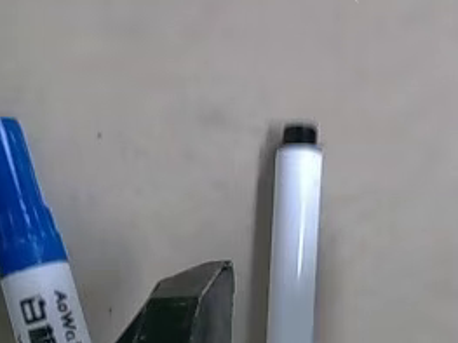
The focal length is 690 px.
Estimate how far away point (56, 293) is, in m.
0.132
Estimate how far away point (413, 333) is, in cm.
14.3
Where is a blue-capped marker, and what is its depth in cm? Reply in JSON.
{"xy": [39, 291], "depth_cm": 13.1}
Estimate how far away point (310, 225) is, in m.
0.139
